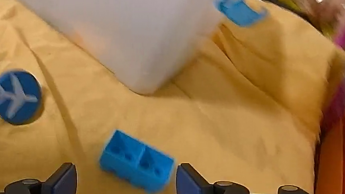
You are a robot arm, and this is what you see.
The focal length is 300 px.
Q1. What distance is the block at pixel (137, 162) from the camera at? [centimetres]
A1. Its depth is about 20.2 centimetres.

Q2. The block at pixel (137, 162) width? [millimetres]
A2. I'd estimate 30 millimetres.

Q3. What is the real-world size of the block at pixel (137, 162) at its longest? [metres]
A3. It measures roughly 0.050 metres.

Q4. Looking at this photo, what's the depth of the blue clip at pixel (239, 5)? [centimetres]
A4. It's 22.6 centimetres away.

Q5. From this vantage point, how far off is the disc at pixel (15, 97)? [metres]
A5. Close to 0.208 metres.

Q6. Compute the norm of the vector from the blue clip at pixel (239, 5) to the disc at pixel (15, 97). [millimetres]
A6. That's roughly 191 millimetres.

